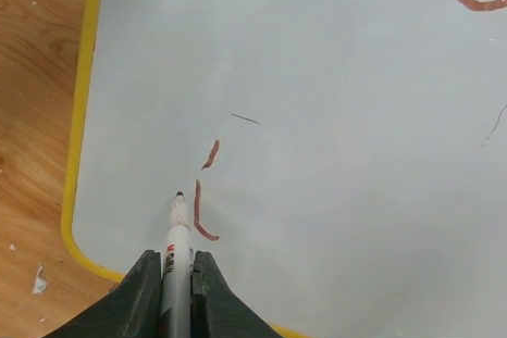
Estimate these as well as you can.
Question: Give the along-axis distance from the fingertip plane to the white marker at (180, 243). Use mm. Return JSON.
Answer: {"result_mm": 5}

